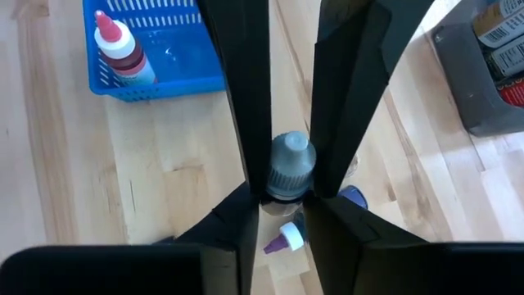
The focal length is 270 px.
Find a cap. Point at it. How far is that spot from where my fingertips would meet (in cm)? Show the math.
Where the fingertips would meet: pixel (286, 192), depth ≈ 10.9 cm
Cap: pixel (293, 155), depth ≈ 7.9 cm
Ahead = object depth − fingertip depth = 7.9 − 10.9 = -3.0 cm
Right of the fingertips ≈ -0.1 cm
Down from the fingertips ≈ -1.6 cm
Total distance = √(ahead² + right² + down²) = √((-3.0)² + (-0.1)² + (-1.6)²) = 3.4 cm
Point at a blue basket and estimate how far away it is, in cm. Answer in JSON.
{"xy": [164, 23], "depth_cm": 31.3}
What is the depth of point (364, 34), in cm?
6.5
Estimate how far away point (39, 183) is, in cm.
26.7
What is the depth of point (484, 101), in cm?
33.4
